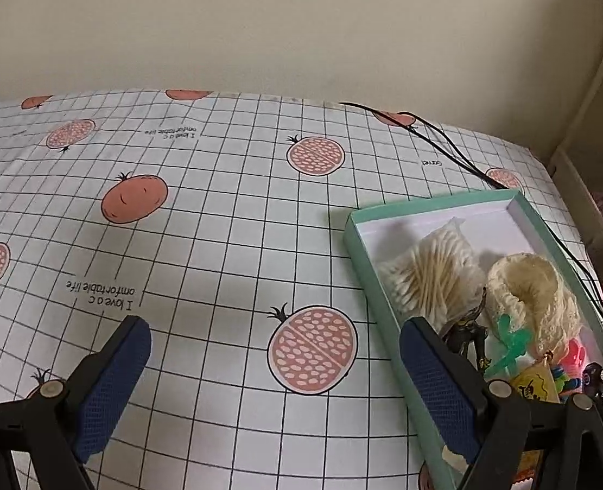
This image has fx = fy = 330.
Input: I'm trying to figure out if the spot at pixel (272, 270) or the spot at pixel (429, 119) is closer to the camera. Which? Reply in plain English.
Output: the spot at pixel (272, 270)
Input: Where along the depth axis is the spot at pixel (281, 337), counting from the camera? Reply in plain English.
Output: Its depth is about 23.7 cm.
Input: How far does the spot at pixel (429, 119) sit from the spot at pixel (281, 337)? Reply in plain English.
Output: I'd say 43.2 cm.
Input: Given the spot at pixel (230, 91) and the spot at pixel (247, 451), return the one farther from the camera. Reply in plain English.
Output: The spot at pixel (230, 91) is the more distant one.
Input: how far behind the spot at pixel (271, 176), depth-wise, is the spot at pixel (498, 93)? Reply in plain English.
Output: Just about 9.9 cm.
